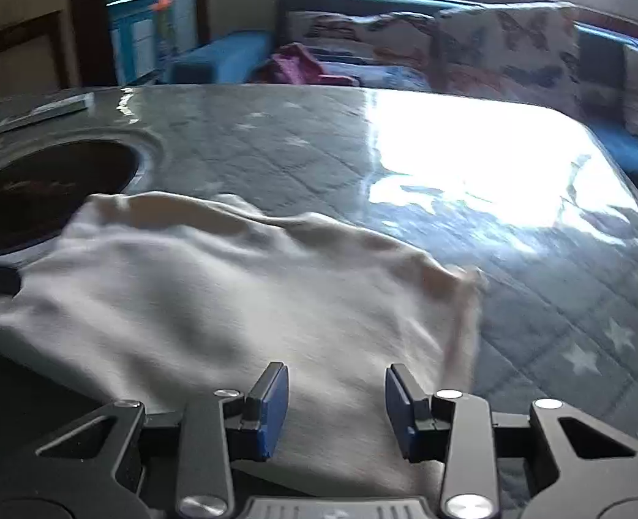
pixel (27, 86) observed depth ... 2233 mm.
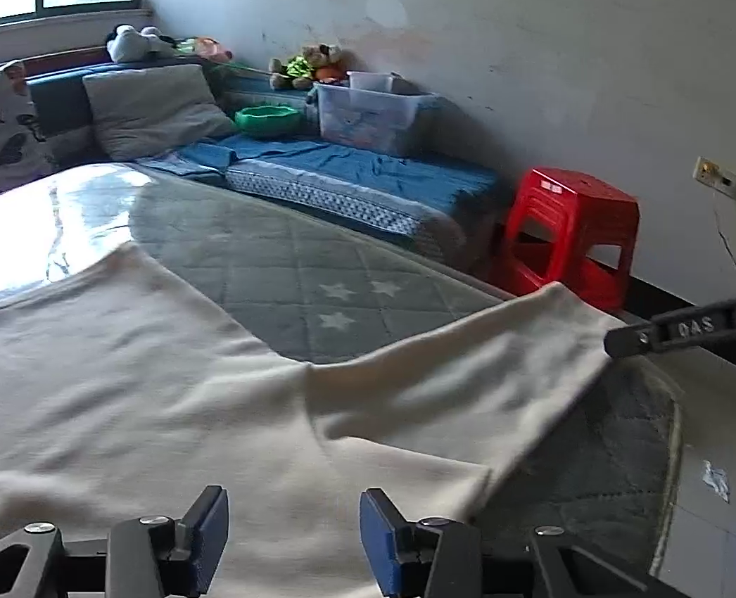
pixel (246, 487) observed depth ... 201 mm.
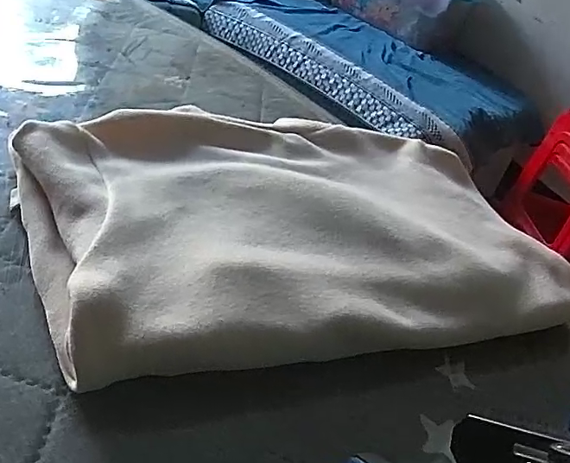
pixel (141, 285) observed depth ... 218 mm.
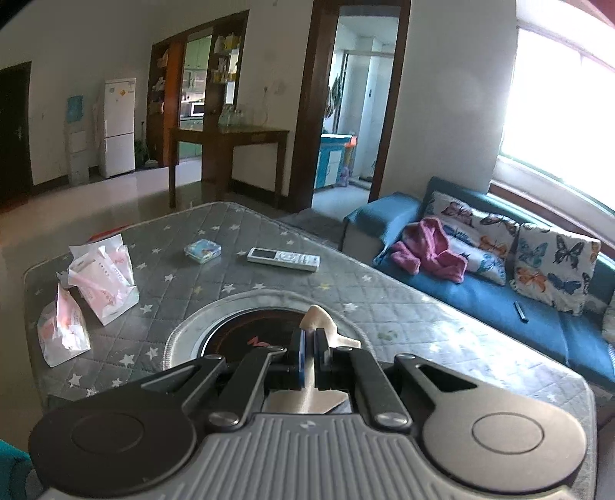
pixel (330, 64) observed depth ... 2103 mm.
